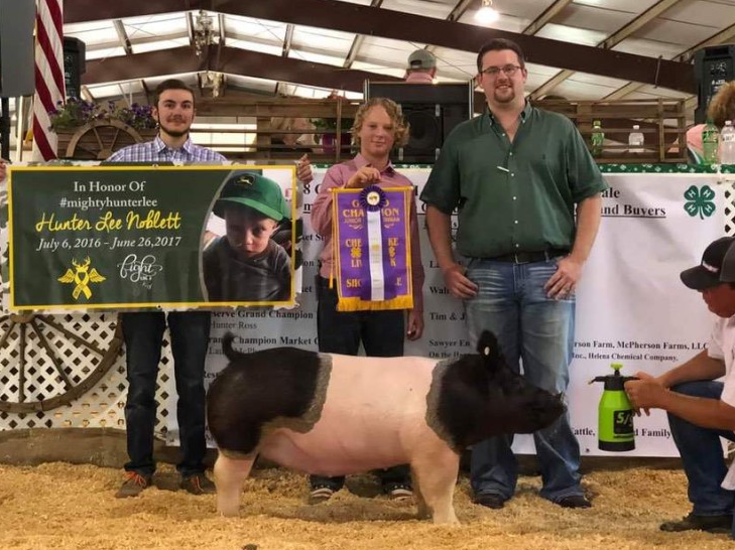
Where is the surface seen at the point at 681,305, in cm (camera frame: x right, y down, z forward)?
(154, 15, 442)

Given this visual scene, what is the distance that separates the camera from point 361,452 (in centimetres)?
335

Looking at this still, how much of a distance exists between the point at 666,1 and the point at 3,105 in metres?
8.91

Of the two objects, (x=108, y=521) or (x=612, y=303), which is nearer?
(x=108, y=521)

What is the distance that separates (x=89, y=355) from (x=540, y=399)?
7.60ft

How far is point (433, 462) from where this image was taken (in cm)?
329

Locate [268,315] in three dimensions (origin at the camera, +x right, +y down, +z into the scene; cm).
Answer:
(-49, 20, 441)

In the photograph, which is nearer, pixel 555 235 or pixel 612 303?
pixel 555 235

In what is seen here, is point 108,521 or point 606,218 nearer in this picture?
point 108,521

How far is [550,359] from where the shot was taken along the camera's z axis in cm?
376

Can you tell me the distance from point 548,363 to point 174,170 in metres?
1.88

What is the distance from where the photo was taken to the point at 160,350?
4085mm

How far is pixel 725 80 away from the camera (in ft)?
24.5

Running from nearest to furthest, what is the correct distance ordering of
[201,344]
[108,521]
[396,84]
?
[108,521], [201,344], [396,84]

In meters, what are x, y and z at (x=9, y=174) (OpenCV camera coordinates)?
(-1.63, -0.46, 4.06)

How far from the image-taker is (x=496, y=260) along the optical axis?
381cm

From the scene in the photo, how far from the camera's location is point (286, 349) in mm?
3463

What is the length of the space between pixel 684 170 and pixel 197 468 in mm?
2739

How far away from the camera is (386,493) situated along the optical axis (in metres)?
3.97

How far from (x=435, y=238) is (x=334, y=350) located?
67 centimetres

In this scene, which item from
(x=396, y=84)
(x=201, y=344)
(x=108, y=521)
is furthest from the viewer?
(x=396, y=84)

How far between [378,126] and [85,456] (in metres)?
2.21

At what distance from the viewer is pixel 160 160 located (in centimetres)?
413
